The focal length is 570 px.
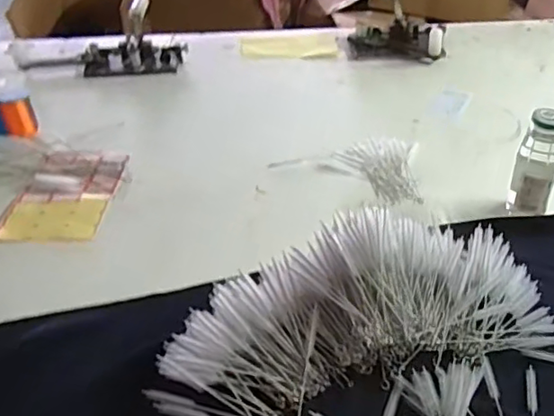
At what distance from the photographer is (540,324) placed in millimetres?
607

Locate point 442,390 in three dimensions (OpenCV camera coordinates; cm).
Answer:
(16.5, 18.2, 54.8)

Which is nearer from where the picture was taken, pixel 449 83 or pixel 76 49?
pixel 449 83

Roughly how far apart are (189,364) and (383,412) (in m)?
0.193

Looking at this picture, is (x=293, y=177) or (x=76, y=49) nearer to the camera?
(x=293, y=177)

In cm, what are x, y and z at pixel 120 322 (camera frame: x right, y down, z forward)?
(-16.0, 12.5, 68.2)

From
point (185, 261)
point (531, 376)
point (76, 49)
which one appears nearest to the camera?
point (531, 376)

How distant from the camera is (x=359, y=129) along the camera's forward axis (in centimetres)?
94.4

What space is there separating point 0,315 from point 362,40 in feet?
2.554

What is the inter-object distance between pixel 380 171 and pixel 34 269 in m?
0.453

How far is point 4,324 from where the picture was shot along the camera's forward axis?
0.698m

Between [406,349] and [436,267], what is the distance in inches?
3.88

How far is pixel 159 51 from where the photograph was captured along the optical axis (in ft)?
3.611

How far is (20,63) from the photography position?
3.608 ft

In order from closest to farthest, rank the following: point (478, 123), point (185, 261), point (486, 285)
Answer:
point (486, 285) < point (185, 261) < point (478, 123)

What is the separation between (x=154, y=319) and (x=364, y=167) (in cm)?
36.0

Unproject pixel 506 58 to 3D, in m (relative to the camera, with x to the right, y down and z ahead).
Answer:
(0.477, -0.315, 1.109)

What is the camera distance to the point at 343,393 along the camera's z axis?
571 mm

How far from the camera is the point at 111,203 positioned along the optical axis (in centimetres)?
82.7

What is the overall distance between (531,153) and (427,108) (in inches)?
12.78

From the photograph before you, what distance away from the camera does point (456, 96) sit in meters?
1.009

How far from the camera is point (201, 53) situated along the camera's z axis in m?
1.128
